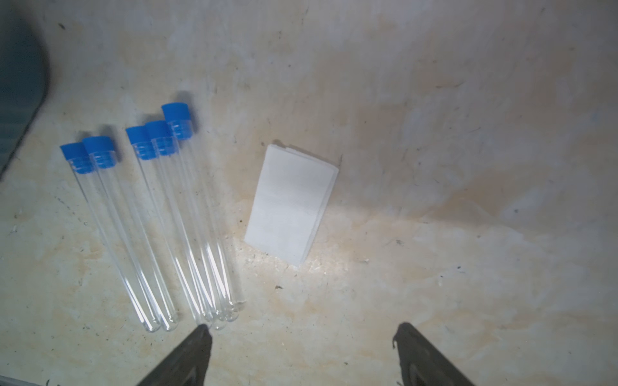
the white cloth depth estimate: 151 mm
the white cloth span across: 50 mm
measured depth of the test tube at (74, 150): 159 mm
longest extent of the white cloth: 76 mm
